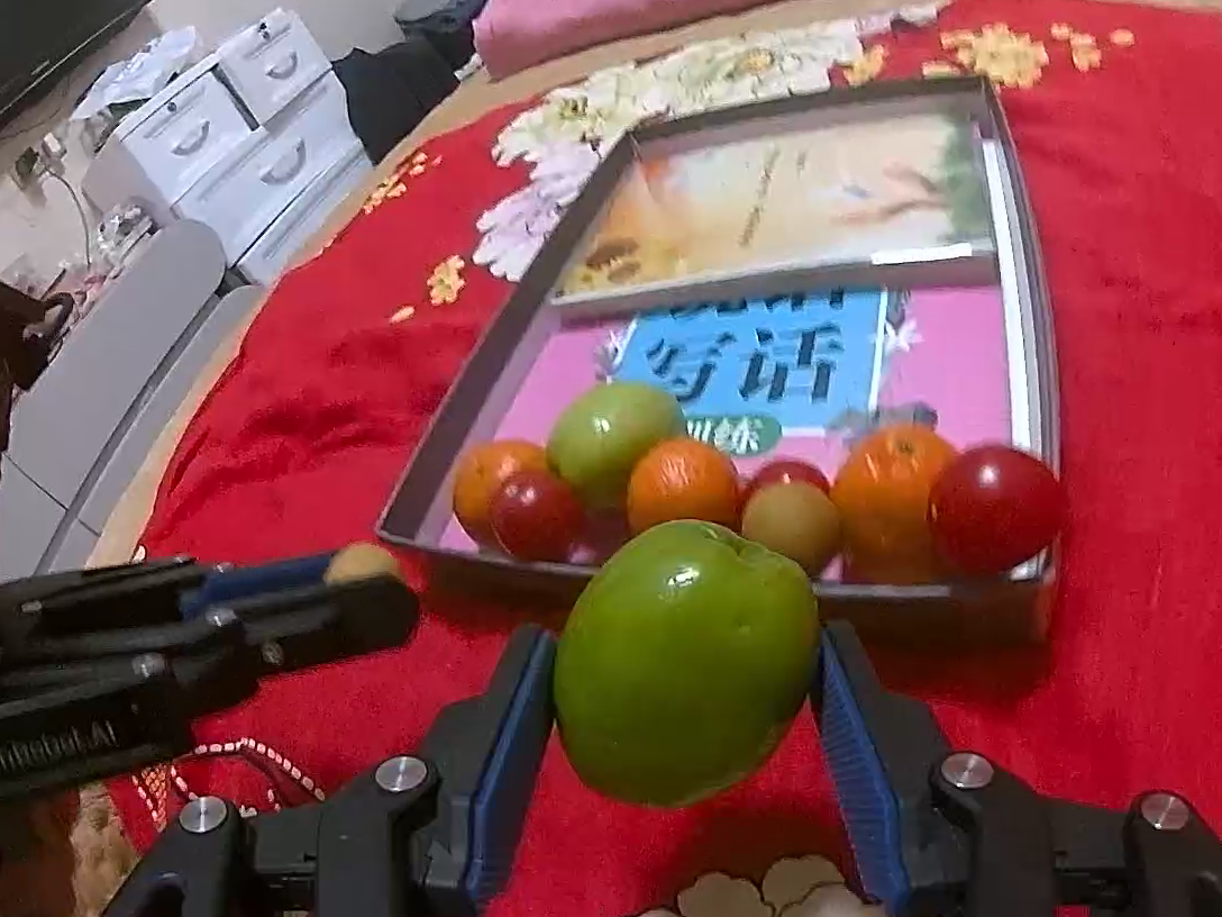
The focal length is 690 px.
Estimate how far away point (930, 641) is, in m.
0.168
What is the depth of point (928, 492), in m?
0.159
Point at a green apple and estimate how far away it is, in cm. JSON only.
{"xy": [684, 665], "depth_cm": 9.7}
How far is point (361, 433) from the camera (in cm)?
35.7
